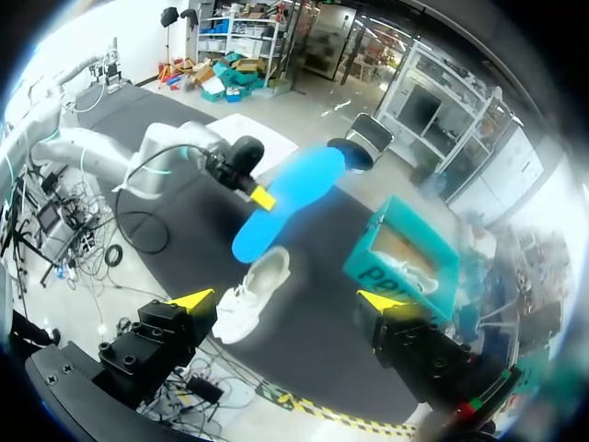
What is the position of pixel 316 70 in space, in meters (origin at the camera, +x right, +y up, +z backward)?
(0.775, 4.297, -4.189)

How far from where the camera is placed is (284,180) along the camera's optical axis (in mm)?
327

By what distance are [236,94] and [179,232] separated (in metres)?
2.842

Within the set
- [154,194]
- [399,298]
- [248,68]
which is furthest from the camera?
[248,68]

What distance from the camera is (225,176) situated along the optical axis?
347mm

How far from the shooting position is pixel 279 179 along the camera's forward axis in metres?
0.332

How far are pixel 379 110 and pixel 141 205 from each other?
10.084ft

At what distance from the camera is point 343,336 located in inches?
19.00

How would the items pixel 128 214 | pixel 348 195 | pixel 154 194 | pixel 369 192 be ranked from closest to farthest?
pixel 154 194 < pixel 128 214 < pixel 348 195 < pixel 369 192

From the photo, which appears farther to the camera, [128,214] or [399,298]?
[128,214]

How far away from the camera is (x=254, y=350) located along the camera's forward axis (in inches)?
16.65

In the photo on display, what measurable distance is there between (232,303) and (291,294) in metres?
0.175

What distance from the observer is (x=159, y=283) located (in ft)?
1.489

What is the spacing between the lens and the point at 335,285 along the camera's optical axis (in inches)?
22.17

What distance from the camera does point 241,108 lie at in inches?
96.64

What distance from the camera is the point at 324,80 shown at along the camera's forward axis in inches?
158.75

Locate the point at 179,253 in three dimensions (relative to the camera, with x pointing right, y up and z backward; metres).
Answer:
(-0.325, -0.091, -0.514)

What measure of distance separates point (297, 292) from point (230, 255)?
222 millimetres

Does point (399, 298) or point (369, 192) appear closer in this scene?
point (399, 298)

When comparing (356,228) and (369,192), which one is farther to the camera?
(369,192)

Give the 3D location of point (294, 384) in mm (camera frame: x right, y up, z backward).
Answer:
(17, -431, -388)

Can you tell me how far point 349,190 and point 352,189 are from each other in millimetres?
47

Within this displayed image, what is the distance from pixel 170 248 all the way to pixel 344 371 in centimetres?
63.6
